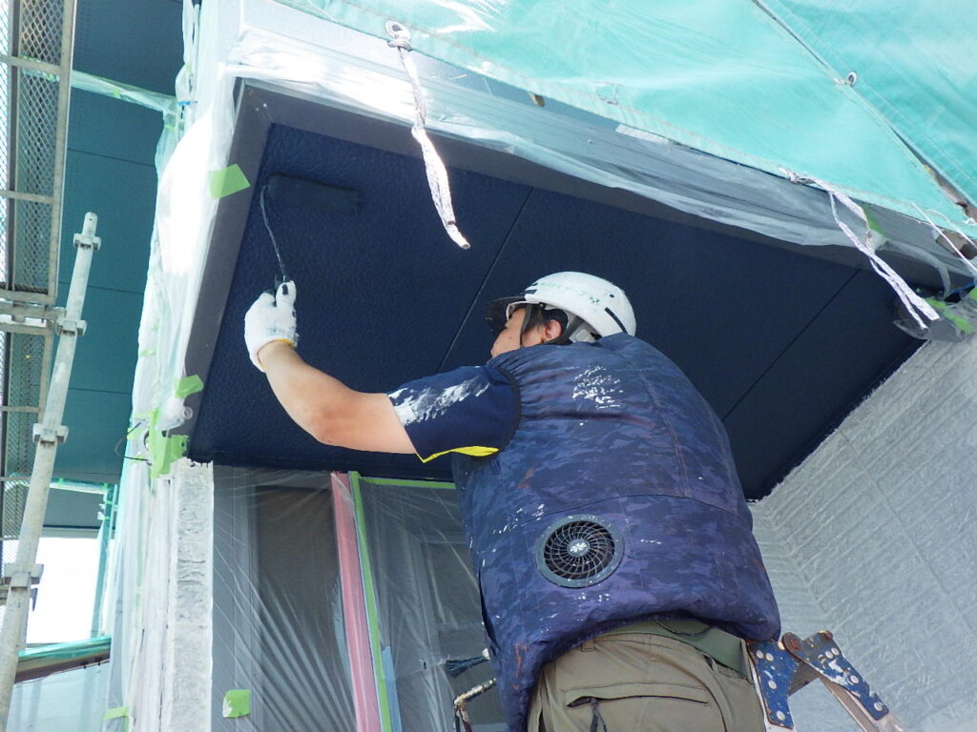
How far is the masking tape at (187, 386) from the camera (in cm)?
171.0
